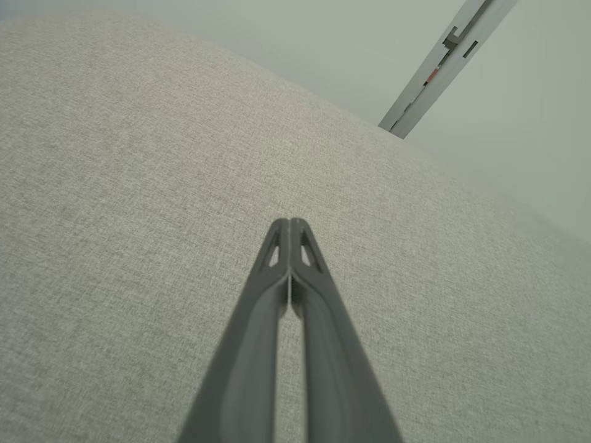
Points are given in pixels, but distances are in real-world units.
the spot at (550, 225) → the spot at (404, 250) length	0.36m.
closer one (the spot at (523, 114), the spot at (550, 225))	The spot at (550, 225).
lens-to-spot at (235, 150) distance	0.24m.
the spot at (333, 147) range from camera	0.31m.
